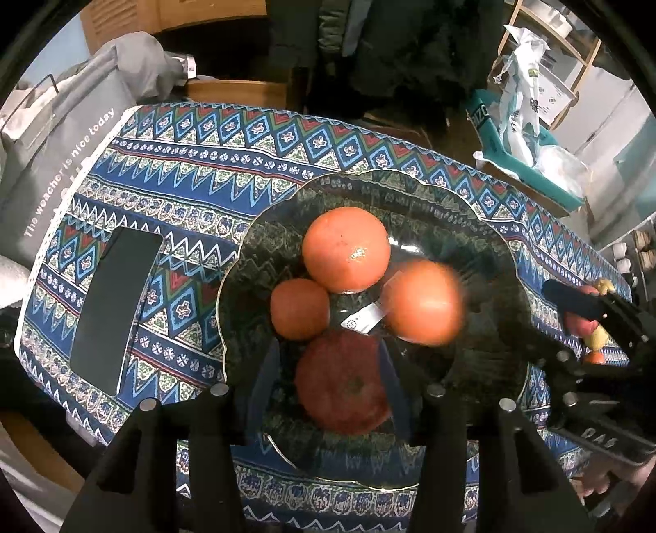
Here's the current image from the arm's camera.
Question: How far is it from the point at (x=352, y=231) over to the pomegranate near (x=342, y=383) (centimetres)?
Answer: 10.0

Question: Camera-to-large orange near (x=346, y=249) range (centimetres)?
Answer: 16.9

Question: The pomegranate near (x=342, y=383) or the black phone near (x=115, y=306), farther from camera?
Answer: black phone

